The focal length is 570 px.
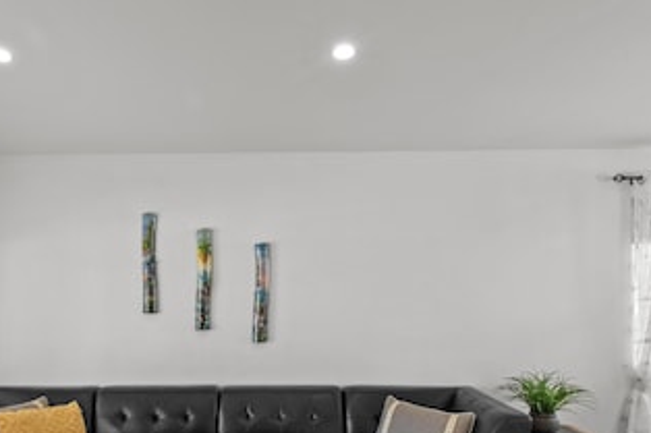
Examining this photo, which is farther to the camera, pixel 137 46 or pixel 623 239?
pixel 623 239

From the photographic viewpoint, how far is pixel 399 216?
4397 mm

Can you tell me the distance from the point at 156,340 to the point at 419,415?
1.94m

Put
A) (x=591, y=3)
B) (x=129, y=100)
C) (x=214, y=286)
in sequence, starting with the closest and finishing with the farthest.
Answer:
1. (x=591, y=3)
2. (x=129, y=100)
3. (x=214, y=286)

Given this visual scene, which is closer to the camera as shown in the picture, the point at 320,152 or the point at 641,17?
the point at 641,17

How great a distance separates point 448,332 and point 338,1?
2.52 meters

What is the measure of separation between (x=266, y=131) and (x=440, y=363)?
211 centimetres

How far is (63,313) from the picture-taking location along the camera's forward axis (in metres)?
4.00

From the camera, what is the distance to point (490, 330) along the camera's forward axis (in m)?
4.35

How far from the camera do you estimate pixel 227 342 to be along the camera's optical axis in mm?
4127

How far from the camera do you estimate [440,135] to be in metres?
4.26

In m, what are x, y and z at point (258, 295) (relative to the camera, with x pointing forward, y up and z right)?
(4.14, -0.59, -0.51)

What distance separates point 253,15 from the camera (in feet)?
9.50

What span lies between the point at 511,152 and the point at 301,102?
1.72 m

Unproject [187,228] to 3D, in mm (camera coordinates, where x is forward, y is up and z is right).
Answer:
(4186, -102, -1043)

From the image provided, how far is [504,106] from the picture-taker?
3931 mm

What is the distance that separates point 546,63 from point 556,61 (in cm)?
5

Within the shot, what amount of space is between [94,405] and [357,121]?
8.58ft

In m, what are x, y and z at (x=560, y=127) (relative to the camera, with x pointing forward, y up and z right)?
(4.22, 0.56, 1.53)

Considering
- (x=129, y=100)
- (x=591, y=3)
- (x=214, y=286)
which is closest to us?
(x=591, y=3)

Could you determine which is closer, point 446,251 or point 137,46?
point 137,46

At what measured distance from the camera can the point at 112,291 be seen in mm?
4063

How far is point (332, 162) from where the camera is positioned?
439 centimetres
